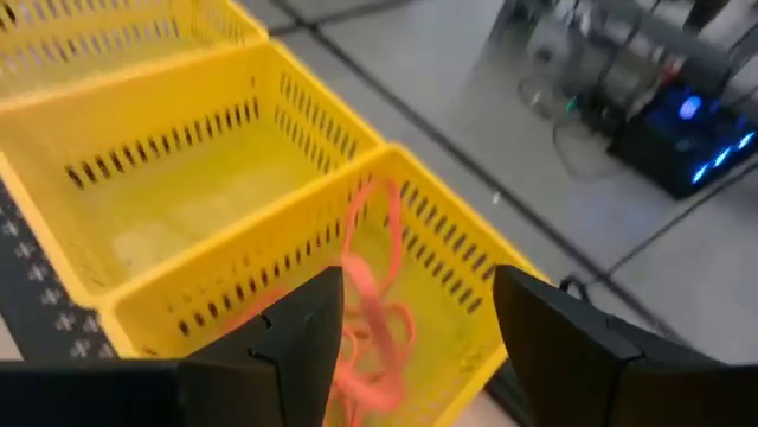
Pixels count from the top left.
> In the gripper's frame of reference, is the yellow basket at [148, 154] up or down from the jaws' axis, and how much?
0.9 cm up relative to the gripper axis.
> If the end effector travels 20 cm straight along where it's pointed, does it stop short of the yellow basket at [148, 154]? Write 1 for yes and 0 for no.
0
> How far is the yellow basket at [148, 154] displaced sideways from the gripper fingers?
Something like 15.2 cm left.
